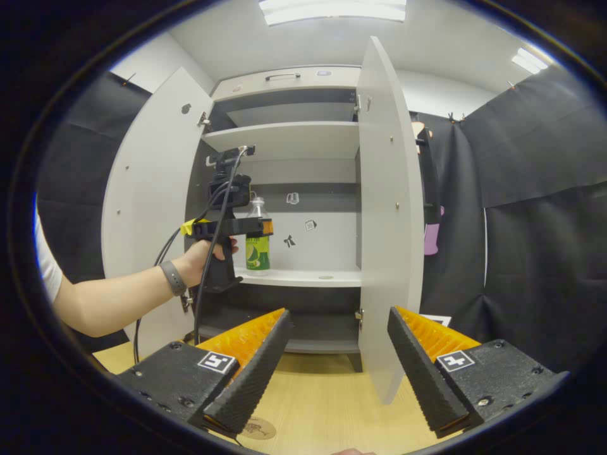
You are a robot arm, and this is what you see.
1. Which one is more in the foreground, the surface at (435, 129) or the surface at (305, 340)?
surface at (305, 340)
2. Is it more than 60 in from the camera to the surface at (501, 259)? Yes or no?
No
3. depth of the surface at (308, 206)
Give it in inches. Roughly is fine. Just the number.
29
